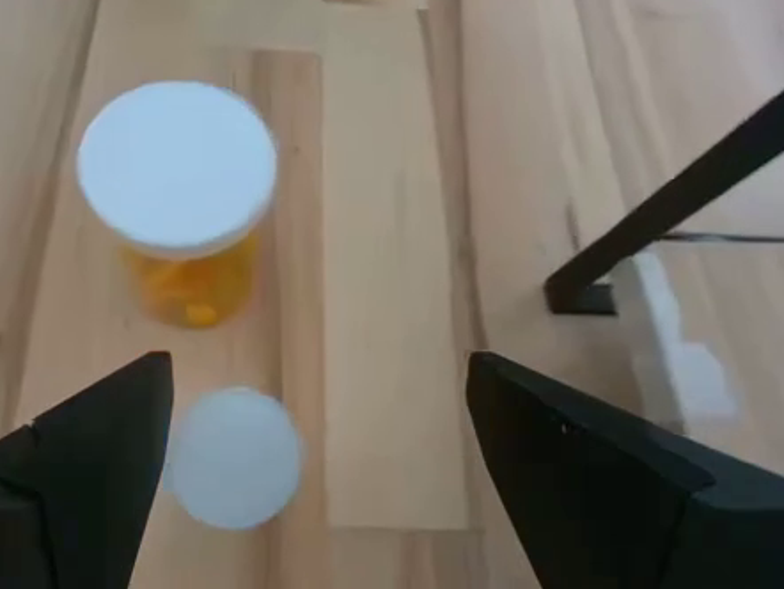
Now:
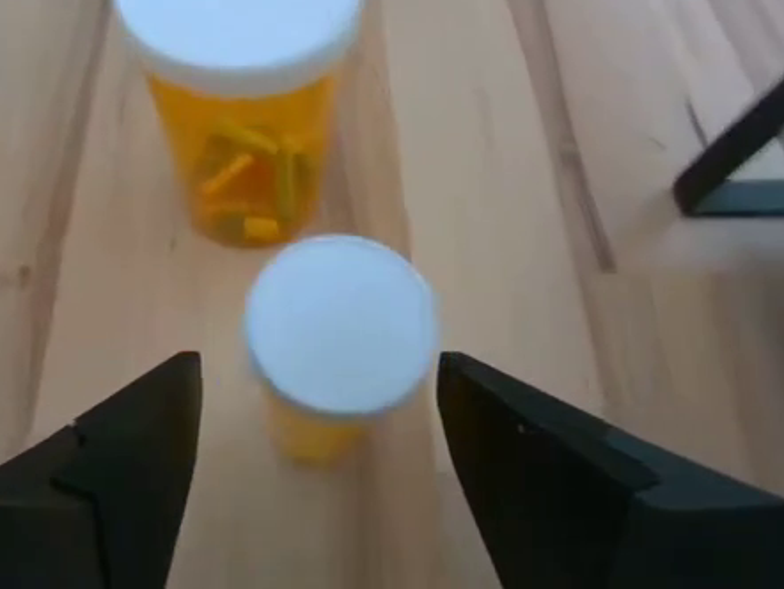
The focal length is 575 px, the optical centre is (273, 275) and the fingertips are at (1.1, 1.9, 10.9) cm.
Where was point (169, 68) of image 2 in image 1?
[122, 236]
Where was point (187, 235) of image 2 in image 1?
[137, 316]
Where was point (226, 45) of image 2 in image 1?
[167, 222]
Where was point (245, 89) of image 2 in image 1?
[182, 252]
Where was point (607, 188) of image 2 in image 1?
[491, 283]
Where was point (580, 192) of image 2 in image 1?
[470, 285]
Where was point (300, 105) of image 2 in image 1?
[228, 252]
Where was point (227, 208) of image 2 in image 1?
[172, 295]
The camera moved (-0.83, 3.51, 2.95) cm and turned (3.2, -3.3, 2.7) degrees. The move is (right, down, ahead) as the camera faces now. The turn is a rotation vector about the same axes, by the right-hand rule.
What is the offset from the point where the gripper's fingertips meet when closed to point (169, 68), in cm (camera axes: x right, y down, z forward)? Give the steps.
Same point in image 1: (122, 236)
Lens distortion: small
Corrected for the turn = (122, 236) rotated by (-3.2, 3.3, -2.7) degrees = (156, 275)
Parallax in y = 275 - 68 = 207 px
Pixels from centre = 275 - 275 = 0 px
Depth = (focal length · move down - pixels from centre · move ahead) / parallax = (575 · 3.51 - 0 · 2.95) / 207 = (2018.25 - 0) / 207 = 2018.25 / 207 = 9.8 cm
Right of the camera = (x - centre x) · depth / focal length = (169 - 273) · 9.8 / 575 = -1.8 cm
Down from the camera = (y - centre y) · depth / focal length = (68 - 275) · 9.8 / 575 = -3.5 cm
Offset = (right, down, depth) - fingertips = (-1.8, -3.5, 9.8) - (1.1, 1.9, 10.9) = (-2.9, -5.4, -1.1) cm
Between the fingers? no
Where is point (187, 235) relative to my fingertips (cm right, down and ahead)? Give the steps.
Same point in image 1: (137, 316)
Lens distortion: small
Corrected for the turn = (137, 316) rotated by (-3.2, 3.3, -2.7) degrees = (174, 353)
Parallax in y = 353 - 235 = 118 px
Pixels from centre = 353 - 275 = 78 px
Depth = (focal length · move down - pixels from centre · move ahead) / parallax = (575 · 3.51 - 78 · 2.95) / 118 = (2018.25 - 230.1) / 118 = 1788.15 / 118 = 15.2 cm
Right of the camera = (x - centre x) · depth / focal length = (187 - 273) · 15.2 / 575 = -2.3 cm
Down from the camera = (y - centre y) · depth / focal length = (235 - 275) · 15.2 / 575 = -1.1 cm
Offset = (right, down, depth) - fingertips = (-2.3, -1.1, 15.2) - (1.1, 1.9, 10.9) = (-3.4, -3.0, 4.3) cm
Between the fingers? no
